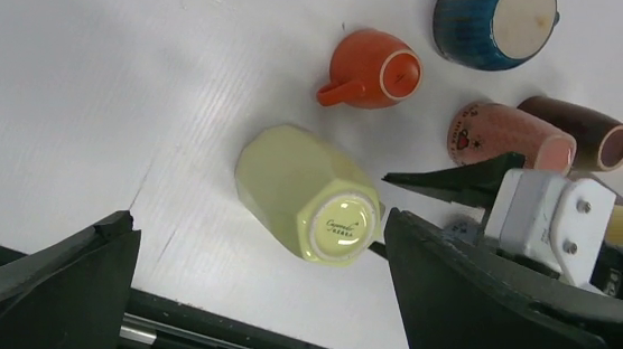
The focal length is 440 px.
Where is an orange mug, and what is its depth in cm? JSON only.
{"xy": [377, 76], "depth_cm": 31.9}
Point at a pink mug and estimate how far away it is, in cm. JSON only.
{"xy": [505, 139], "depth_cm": 36.7}
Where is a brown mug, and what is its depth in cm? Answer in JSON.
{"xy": [578, 129], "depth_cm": 38.4}
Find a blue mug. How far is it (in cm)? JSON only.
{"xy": [494, 16], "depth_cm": 32.4}
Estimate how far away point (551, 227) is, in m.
0.198
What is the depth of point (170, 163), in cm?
34.1
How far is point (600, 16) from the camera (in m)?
0.439
